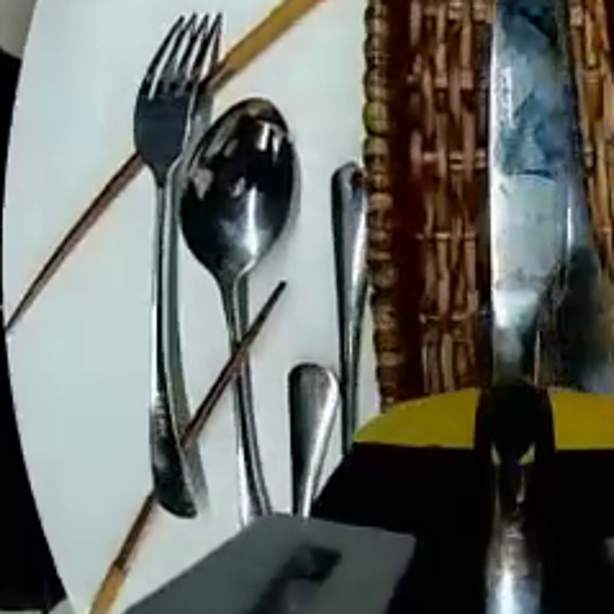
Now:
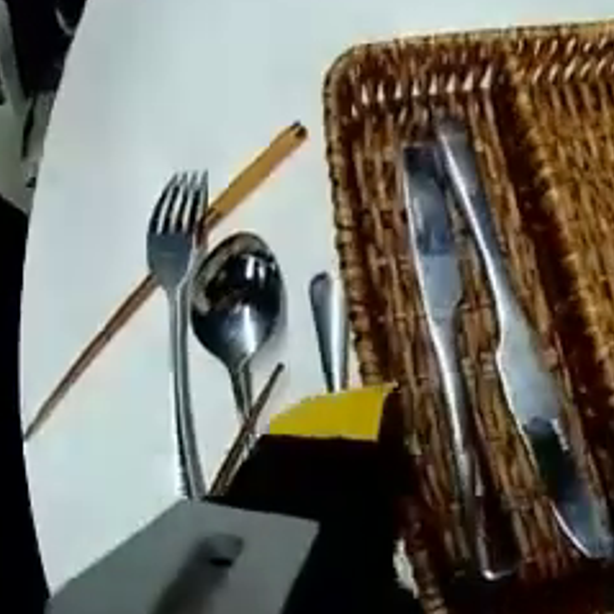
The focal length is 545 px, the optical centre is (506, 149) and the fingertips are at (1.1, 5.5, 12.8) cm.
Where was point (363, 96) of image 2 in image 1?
out of view
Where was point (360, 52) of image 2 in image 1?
out of view
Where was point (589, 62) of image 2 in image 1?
out of view
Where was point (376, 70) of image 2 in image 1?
out of view
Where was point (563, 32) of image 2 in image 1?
out of view
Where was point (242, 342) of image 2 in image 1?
[242, 248]
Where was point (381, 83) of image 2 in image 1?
out of view
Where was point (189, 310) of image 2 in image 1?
[180, 199]
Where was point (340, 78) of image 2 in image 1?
out of view
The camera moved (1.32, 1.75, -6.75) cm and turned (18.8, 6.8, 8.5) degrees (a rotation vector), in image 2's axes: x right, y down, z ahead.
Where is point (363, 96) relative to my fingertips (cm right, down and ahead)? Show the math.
Same point in image 1: out of view, so can't triangulate
Depth ≈ 26.4 cm
Right of the camera ≈ -7.1 cm
Down from the camera ≈ -2.6 cm
From the fingertips = (right, down, depth) - fingertips = (-7.1, -2.6, 26.4) - (1.1, 5.5, 12.8) = (-8.2, -8.1, 13.6) cm
Between the fingers? no
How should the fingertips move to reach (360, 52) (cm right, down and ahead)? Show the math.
Same point in image 1: out of view, so can't triangulate
Depth ≈ 24.1 cm
Right of the camera ≈ -6.7 cm
Down from the camera ≈ -4.4 cm
From the fingertips = (right, down, depth) - fingertips = (-6.7, -4.4, 24.1) - (1.1, 5.5, 12.8) = (-7.8, -9.9, 11.3) cm
Between the fingers? no
